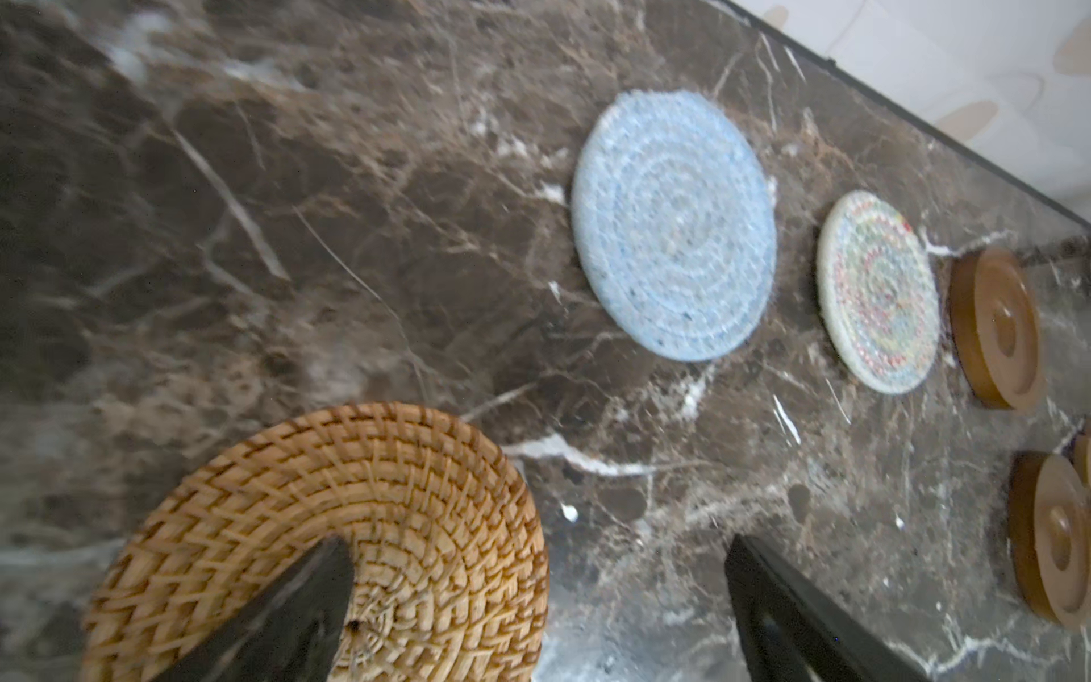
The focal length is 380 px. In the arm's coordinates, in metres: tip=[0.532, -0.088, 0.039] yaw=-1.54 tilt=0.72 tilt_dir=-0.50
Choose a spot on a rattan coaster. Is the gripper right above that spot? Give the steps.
Rattan coaster: at (384, 474)
Where the gripper would land: (504, 531)
Offset right in the picture ≈ -0.034 m
Offset up in the picture ≈ 0.018 m
Picture right, in the arm's axes = (cos(yaw), sin(yaw)) = (cos(-1.54), sin(-1.54)) = (0.031, -1.000)
Picture up, in the arm's axes = (-sin(yaw), cos(yaw)) = (1.000, 0.031)
Move = offset right × picture right + offset up × picture up = -0.034 × (0.031, -1.000) + 0.018 × (1.000, 0.031) = (0.017, 0.035) m
Goal = tip + move = (0.532, -0.088) + (0.017, 0.035) = (0.549, -0.053) m
Length of the move = √(0.017² + 0.035²) = 0.039 m
Lined up (within 0.02 m)? 0.039 ≥ 0.02, so no
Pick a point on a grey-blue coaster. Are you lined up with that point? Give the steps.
Grey-blue coaster: at (672, 207)
Where the gripper would land: (504, 531)
Offset right in the picture ≈ 0.069 m
Offset up in the picture ≈ 0.109 m
Picture right, in the arm's axes = (cos(yaw), sin(yaw)) = (cos(-1.54), sin(-1.54)) = (0.031, -1.000)
Picture up, in the arm's axes = (-sin(yaw), cos(yaw)) = (1.000, 0.031)
Move = offset right × picture right + offset up × picture up = 0.069 × (0.031, -1.000) + 0.109 × (1.000, 0.031) = (0.111, -0.066) m
Goal = tip + move = (0.532, -0.088) + (0.111, -0.066) = (0.643, -0.154) m
Length of the move = √(0.111² + (-0.066)²) = 0.129 m
Lined up (within 0.02 m)? 0.129 ≥ 0.02, so no
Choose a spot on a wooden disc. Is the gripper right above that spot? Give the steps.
Wooden disc: at (994, 311)
Where the gripper would land: (504, 531)
Offset right in the picture ≈ 0.350 m
Offset up in the picture ≈ 0.091 m
Picture right, in the arm's axes = (cos(yaw), sin(yaw)) = (cos(-1.54), sin(-1.54)) = (0.031, -1.000)
Picture up, in the arm's axes = (-sin(yaw), cos(yaw)) = (1.000, 0.031)
Move = offset right × picture right + offset up × picture up = 0.350 × (0.031, -1.000) + 0.091 × (1.000, 0.031) = (0.102, -0.347) m
Goal = tip + move = (0.532, -0.088) + (0.102, -0.347) = (0.634, -0.435) m
Length of the move = √(0.102² + (-0.347)²) = 0.362 m
Lined up (within 0.02 m)? 0.362 ≥ 0.02, so no
